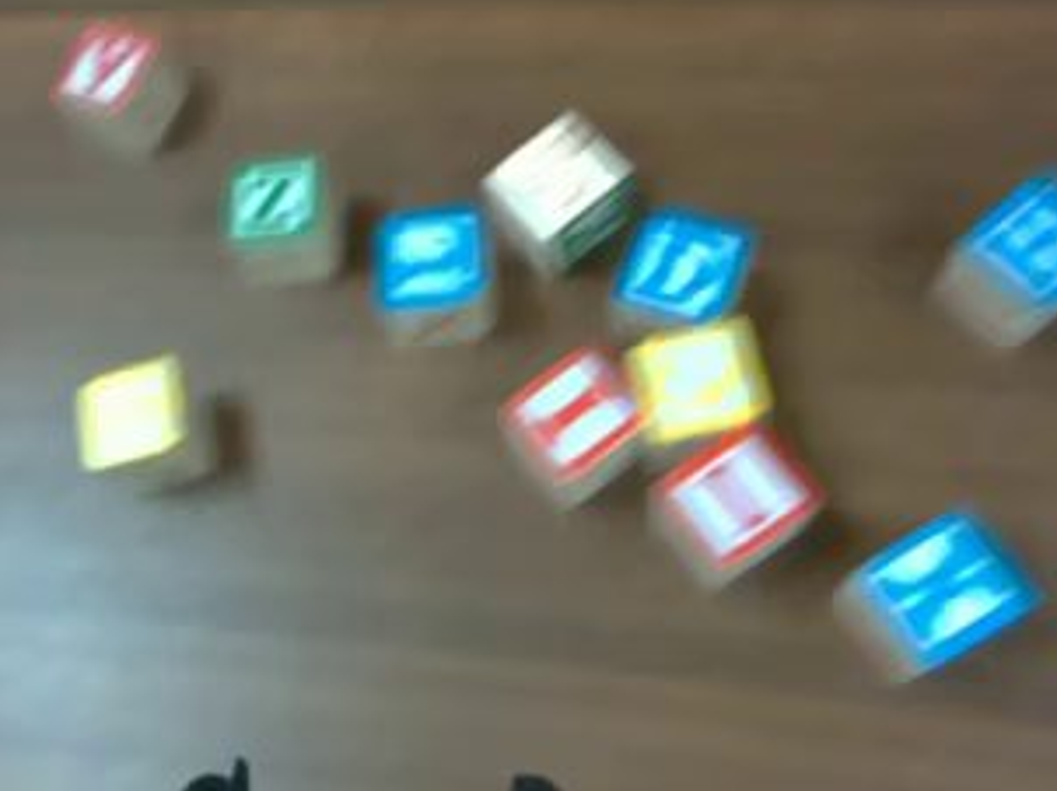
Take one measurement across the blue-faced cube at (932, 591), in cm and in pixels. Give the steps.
Actual span ≈ 3.1 cm
Opposite edges: (900, 540), (969, 649)
Span in pixels = sqrt((969 - 900)^2 + (649 - 540)^2) = 129 px
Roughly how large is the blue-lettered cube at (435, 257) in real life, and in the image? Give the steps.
Actual span ≈ 4.2 cm
Opposite edges: (435, 208), (435, 344)
Span in pixels = 344 - 208 = 136 px
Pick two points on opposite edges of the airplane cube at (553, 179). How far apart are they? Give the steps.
Actual span ≈ 3.7 cm
Opposite edges: (527, 147), (601, 240)
Span in pixels = sqrt((601 - 527)^2 + (240 - 147)^2) = 119 px
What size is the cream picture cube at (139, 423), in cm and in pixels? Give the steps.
Actual span ≈ 4.1 cm
Opposite edges: (78, 423), (211, 423)
Span in pixels = 211 - 78 = 133 px
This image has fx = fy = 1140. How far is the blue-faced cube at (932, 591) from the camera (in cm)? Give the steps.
Distance = focal length * actual span / span in pixels = 1140 * 3.1 / 129 = 27.4 cm
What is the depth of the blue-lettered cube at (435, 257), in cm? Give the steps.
Distance = focal length * actual span / span in pixels = 1140 * 4.2 / 136 = 35.2 cm
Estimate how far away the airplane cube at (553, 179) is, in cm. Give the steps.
Distance = focal length * actual span / span in pixels = 1140 * 3.7 / 119 = 35.4 cm
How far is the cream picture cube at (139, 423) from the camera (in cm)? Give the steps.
Distance = focal length * actual span / span in pixels = 1140 * 4.1 / 133 = 35.1 cm
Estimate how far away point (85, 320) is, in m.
0.40
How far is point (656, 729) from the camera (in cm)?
31.7
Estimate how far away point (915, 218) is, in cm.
34.9
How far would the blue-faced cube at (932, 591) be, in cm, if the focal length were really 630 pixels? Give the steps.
Distance = focal length * actual span / span in pixels = 630 * 3.1 / 129 = 15.1 cm
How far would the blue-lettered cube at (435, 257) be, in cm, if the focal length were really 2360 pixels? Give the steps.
Distance = focal length * actual span / span in pixels = 2360 * 4.2 / 136 = 72.9 cm
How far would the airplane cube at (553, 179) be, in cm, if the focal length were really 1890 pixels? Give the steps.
Distance = focal length * actual span / span in pixels = 1890 * 3.7 / 119 = 58.8 cm
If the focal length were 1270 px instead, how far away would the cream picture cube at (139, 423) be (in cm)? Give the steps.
Distance = focal length * actual span / span in pixels = 1270 * 4.1 / 133 = 39.2 cm
